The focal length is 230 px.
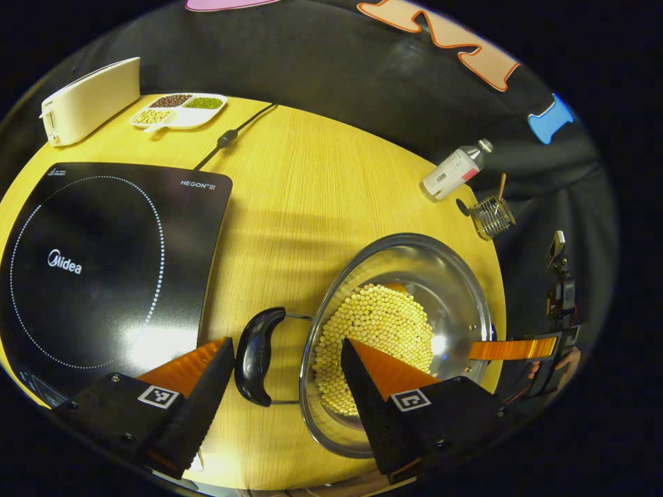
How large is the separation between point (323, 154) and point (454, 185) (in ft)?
0.894

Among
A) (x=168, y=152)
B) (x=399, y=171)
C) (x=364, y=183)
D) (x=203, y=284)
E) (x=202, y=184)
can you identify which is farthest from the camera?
(x=399, y=171)

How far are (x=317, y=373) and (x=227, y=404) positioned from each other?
0.311 feet

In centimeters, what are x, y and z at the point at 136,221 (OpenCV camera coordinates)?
(-15.7, -2.7, 12.7)

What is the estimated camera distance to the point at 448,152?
50.4 cm

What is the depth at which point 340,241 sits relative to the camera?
0.273 metres

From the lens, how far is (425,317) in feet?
0.895

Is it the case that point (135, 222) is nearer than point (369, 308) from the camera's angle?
Yes

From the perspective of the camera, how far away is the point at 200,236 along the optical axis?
15.1 cm

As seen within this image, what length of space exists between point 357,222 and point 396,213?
3.72 inches

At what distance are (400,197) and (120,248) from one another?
0.413 meters

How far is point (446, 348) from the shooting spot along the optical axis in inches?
10.03

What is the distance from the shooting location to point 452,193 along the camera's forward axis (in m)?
0.522

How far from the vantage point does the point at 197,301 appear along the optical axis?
0.129 metres

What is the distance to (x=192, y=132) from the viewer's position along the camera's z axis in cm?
24.9

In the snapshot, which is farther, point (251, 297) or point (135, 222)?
point (251, 297)

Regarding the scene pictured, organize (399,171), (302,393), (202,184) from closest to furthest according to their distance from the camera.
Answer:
(302,393), (202,184), (399,171)

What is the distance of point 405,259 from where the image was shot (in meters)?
0.239

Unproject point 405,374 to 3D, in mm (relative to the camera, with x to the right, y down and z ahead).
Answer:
(45, 77, 99)

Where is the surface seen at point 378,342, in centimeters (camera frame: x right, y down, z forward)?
(5.8, 12.2, 23.1)

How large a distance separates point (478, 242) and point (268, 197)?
50.9cm

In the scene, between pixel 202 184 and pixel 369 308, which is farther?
pixel 369 308

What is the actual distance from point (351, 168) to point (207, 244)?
296 mm
